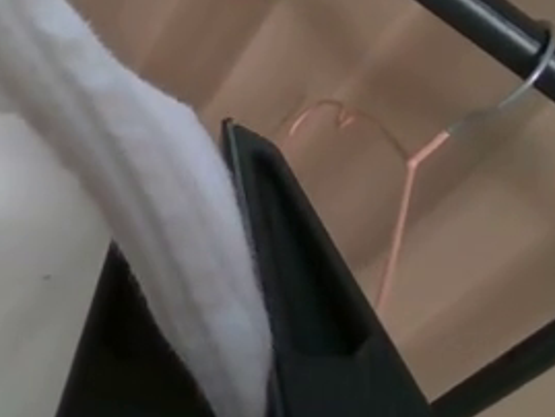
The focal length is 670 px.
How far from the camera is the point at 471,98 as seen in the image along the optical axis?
0.589 metres

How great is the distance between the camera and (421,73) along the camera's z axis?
584 mm

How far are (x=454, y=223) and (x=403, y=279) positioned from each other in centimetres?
8.0

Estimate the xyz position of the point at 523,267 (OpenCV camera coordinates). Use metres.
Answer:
(0.217, 0.052, 0.650)

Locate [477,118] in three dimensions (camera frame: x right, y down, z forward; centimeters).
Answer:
(16.4, -7.6, 59.4)

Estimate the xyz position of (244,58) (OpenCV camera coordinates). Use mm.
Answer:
(-31, -137, 611)

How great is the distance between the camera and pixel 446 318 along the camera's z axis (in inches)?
27.53

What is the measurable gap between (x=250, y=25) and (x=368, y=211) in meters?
0.208

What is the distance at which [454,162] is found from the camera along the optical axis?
0.619 metres

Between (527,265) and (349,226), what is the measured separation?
158mm

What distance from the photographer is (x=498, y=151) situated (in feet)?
1.984

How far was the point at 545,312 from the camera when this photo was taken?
0.660 meters

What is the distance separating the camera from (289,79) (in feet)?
2.007

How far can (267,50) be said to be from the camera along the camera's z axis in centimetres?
60.3

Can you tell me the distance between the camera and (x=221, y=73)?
62.3 cm
